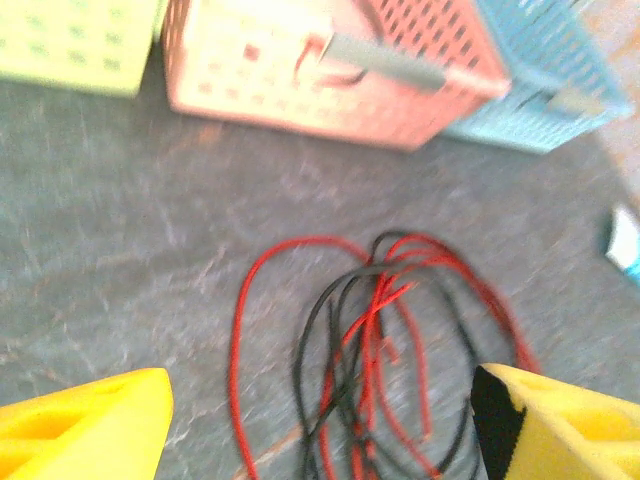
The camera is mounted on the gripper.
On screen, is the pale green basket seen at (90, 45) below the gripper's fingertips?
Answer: no
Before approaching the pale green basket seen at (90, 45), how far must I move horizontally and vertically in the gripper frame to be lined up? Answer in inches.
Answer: 4.2in left, 2.9in up
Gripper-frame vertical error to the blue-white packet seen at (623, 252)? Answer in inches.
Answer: 4.6in down
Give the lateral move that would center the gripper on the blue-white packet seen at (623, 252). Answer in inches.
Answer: 12.4in right
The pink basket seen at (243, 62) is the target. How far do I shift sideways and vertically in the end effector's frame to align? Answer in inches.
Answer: 1.5in left, 2.6in up
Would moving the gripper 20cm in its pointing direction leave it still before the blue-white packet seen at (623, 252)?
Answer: yes
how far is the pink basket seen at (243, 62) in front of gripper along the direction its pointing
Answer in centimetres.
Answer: about 14.4cm
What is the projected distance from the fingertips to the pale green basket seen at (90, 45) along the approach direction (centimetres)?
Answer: about 12.8cm
